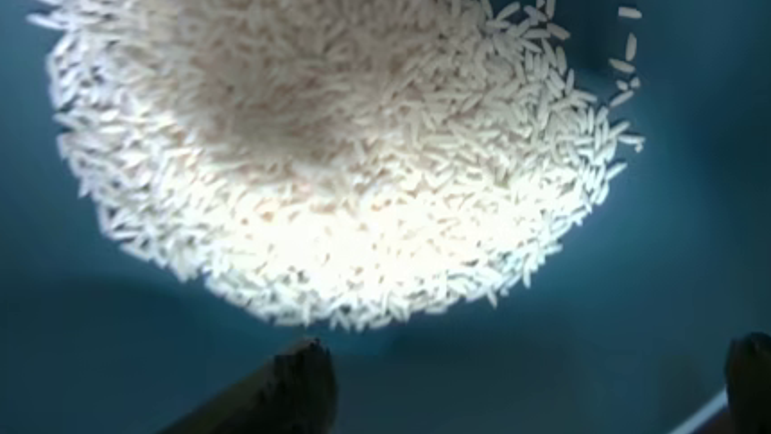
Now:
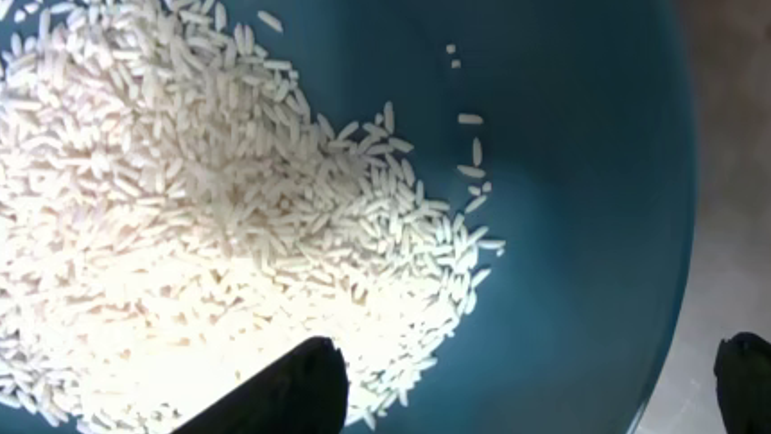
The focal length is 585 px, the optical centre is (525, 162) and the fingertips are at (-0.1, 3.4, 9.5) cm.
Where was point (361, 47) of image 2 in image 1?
out of view
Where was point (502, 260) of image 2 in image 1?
[640, 156]
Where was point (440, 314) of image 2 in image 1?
[571, 203]
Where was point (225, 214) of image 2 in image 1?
[382, 83]
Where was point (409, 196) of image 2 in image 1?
[559, 84]
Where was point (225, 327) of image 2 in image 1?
[370, 197]
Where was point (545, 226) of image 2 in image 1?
[689, 130]
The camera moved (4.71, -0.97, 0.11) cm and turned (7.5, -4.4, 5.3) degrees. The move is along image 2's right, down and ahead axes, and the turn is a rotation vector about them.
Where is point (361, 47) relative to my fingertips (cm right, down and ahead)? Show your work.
Same point in image 1: out of view, so can't triangulate
Estimated depth ~ 13.5 cm
Right of the camera = (x - centre x) * depth / focal length = (361 - 525) * 13.5 / 585 = -3.8 cm
Down from the camera = (y - centre y) * depth / focal length = (47 - 162) * 13.5 / 585 = -2.7 cm
From the fingertips = (right, down, depth) - fingertips = (-3.8, -2.7, 13.5) - (-0.1, 3.4, 9.5) = (-3.7, -6.1, 4.0) cm
Between the fingers? no
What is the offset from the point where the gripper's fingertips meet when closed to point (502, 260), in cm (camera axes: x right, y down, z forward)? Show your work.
Same point in image 1: (640, 156)
Lens distortion: small
With the camera's turn undone = (640, 156) rotated by (-7.5, 4.4, -5.3) degrees = (691, 220)
Disparity in x = 691 - 502 = 189 px
Pixels from centre = 691 - 525 = 166 px
Depth = (focal length * move right - pixels from centre * move ahead) / disparity = (585 * 4.71 - 166 * 0.11) / 189 = (2755.35 - 18.26) / 189 = 2737.09 / 189 = 14.5 cm
Right of the camera = (x - centre x) * depth / focal length = (502 - 525) * 14.5 / 585 = -0.6 cm
Down from the camera = (y - centre y) * depth / focal length = (260 - 162) * 14.5 / 585 = 2.4 cm
From the fingertips = (right, down, depth) - fingertips = (-0.6, 2.4, 14.5) - (-0.1, 3.4, 9.5) = (-0.5, -1.0, 5.0) cm
Between the fingers? no
